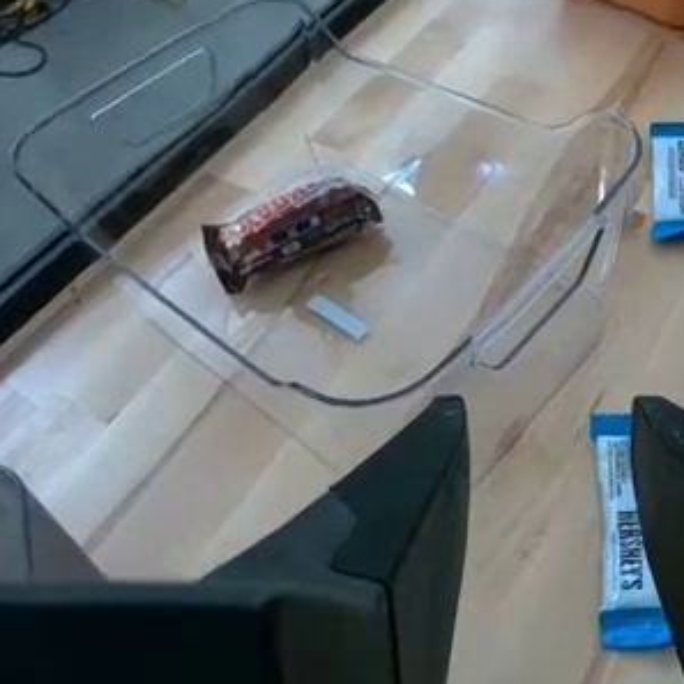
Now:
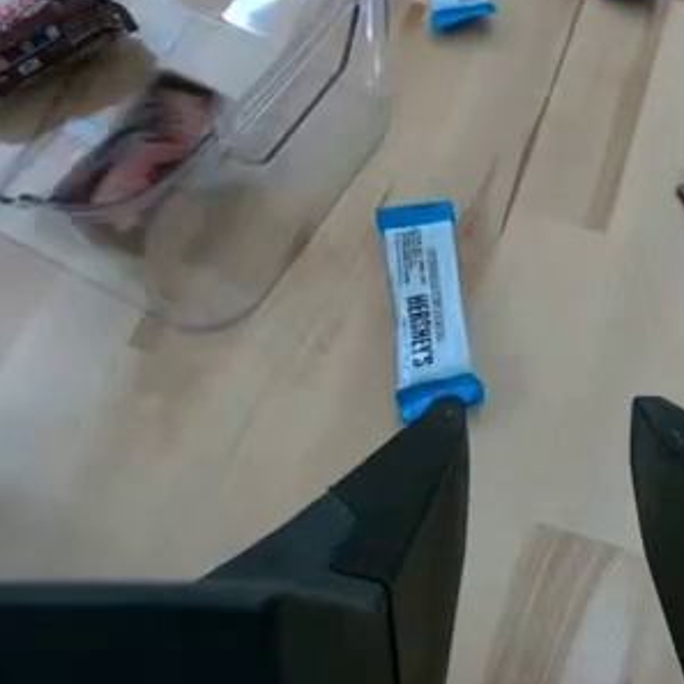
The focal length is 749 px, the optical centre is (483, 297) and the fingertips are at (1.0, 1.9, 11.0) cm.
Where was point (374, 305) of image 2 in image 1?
[580, 514]
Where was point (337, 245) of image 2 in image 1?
[546, 444]
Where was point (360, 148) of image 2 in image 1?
[578, 351]
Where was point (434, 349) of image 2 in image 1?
[643, 573]
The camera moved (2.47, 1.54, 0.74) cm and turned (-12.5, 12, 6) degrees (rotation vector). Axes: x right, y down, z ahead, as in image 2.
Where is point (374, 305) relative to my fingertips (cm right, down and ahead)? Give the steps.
Same point in image 1: (580, 514)
Lens distortion: small
Without the rotation = (580, 514) rotated by (12.5, -12, -6) degrees = (434, 341)
Disparity in x = 434 - 374 = 60 px
Pixels from centre = 434 - 483 = -49 px
Depth = (focal length * move right - pixels from centre * move ahead) / disparity = (749 * 2.47 - (-49) * 0.74) / 60 = (1850.03 - (-36.26)) / 60 = 1886.29 / 60 = 31.4 cm
Right of the camera = (x - centre x) * depth / focal length = (374 - 483) * 31.4 / 749 = -4.6 cm
Down from the camera = (y - centre y) * depth / focal length = (305 - 297) * 31.4 / 749 = 0.3 cm
Offset = (right, down, depth) - fingertips = (-4.6, 0.3, 31.4) - (1.0, 1.9, 11.0) = (-5.6, -1.6, 20.4) cm
Would closing now pinch that exact spot? no
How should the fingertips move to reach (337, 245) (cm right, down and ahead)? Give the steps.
Same point in image 1: (546, 444)
Lens distortion: small
Without the rotation = (546, 444) rotated by (12.5, -12, -6) degrees = (395, 280)
Disparity in x = 395 - 337 = 58 px
Pixels from centre = 395 - 483 = -88 px
Depth = (focal length * move right - pixels from centre * move ahead) / disparity = (749 * 2.47 - (-88) * 0.74) / 58 = (1850.03 - (-65.12)) / 58 = 1915.15 / 58 = 33.0 cm
Right of the camera = (x - centre x) * depth / focal length = (337 - 483) * 33.0 / 749 = -6.4 cm
Down from the camera = (y - centre y) * depth / focal length = (245 - 297) * 33.0 / 749 = -2.3 cm
Offset = (right, down, depth) - fingertips = (-6.4, -2.3, 33.0) - (1.0, 1.9, 11.0) = (-7.4, -4.2, 22.0) cm
Would closing now pinch that exact spot? no
